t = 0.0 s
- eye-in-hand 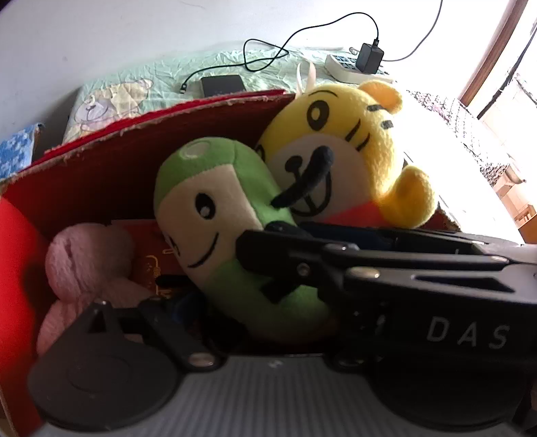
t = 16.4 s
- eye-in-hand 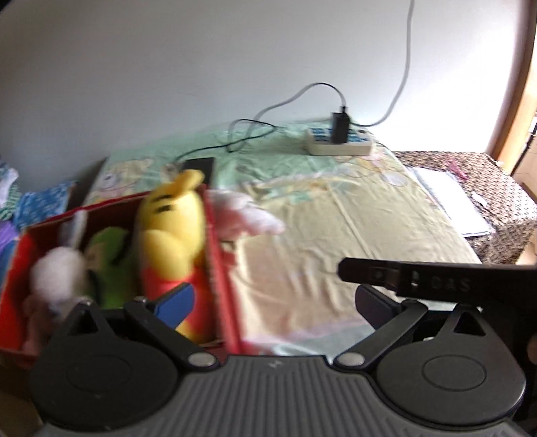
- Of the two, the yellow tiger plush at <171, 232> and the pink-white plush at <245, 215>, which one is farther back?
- The pink-white plush
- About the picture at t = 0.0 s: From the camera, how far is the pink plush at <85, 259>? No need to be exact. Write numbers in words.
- One hundred eighteen millimetres
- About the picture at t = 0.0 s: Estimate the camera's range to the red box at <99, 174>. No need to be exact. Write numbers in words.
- One hundred fifty-one millimetres
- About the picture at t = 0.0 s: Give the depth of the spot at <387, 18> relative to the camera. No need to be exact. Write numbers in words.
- Five hundred twenty-three millimetres
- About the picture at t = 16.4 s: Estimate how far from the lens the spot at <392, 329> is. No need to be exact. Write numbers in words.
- Seventy-one millimetres
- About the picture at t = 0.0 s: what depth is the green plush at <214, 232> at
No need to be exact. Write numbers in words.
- One hundred thirteen millimetres
